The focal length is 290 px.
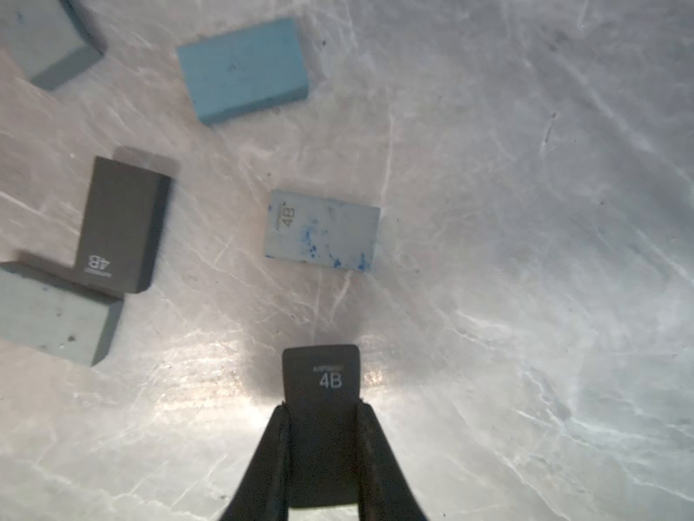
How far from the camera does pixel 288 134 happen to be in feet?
0.39

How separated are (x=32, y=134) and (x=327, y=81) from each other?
0.12 m

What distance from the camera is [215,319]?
121mm

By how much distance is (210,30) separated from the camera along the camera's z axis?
0.11 meters

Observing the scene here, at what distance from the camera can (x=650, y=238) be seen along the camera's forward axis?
0.488 ft

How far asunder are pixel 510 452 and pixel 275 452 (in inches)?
5.09

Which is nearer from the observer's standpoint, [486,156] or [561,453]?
[486,156]

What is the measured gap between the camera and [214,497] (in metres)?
0.13

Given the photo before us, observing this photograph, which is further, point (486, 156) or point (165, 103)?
point (486, 156)

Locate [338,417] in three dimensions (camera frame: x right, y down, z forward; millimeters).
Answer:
(-3, 44, 90)

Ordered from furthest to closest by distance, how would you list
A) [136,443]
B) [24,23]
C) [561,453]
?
[561,453], [136,443], [24,23]

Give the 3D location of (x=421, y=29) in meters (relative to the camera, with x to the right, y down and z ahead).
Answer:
(0.031, -0.090, 0.123)

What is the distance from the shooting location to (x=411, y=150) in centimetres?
12.7

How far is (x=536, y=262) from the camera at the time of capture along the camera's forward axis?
141mm

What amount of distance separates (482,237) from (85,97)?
0.17 m

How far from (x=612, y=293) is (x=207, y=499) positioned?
0.21 m

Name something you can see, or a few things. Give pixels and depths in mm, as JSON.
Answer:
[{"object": "black eraser", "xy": [321, 374], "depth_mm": 90}]

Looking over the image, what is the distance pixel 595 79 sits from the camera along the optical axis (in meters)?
0.14
